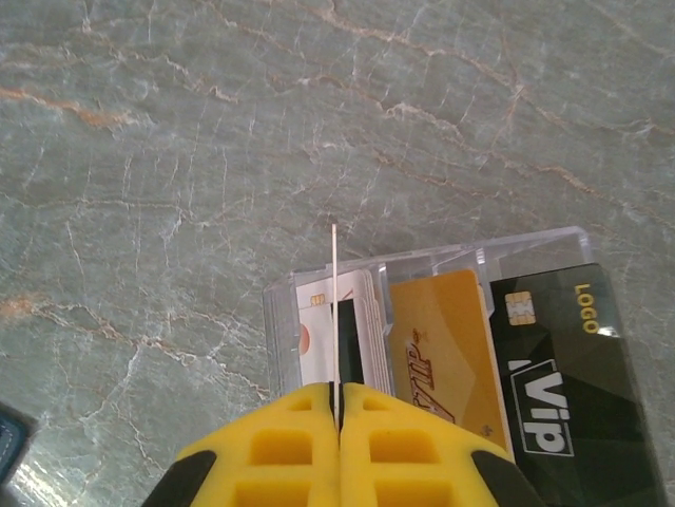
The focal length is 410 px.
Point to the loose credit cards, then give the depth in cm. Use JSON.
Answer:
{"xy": [443, 338], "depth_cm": 14.3}

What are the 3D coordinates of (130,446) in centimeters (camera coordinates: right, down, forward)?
(-9.3, 8.6, 18.0)

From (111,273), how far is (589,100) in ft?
0.84

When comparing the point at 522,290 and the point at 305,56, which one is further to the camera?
the point at 305,56

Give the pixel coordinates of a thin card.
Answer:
[333,306]

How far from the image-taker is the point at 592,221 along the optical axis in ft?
0.66

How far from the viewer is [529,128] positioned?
21.1 cm

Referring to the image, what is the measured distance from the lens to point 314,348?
16.1 cm

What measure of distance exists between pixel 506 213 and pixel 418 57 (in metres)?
0.10

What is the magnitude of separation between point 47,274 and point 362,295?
15.6 centimetres

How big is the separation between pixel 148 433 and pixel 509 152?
0.22 meters

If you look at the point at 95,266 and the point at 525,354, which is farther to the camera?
the point at 95,266

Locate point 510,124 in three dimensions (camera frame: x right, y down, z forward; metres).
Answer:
(0.087, -0.065, 0.212)

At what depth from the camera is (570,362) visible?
0.13 metres

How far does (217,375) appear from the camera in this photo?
186 millimetres

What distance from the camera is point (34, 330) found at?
190mm

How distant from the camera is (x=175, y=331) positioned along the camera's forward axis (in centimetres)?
19.0

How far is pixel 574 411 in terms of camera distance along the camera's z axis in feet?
0.42

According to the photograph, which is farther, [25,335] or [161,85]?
[161,85]
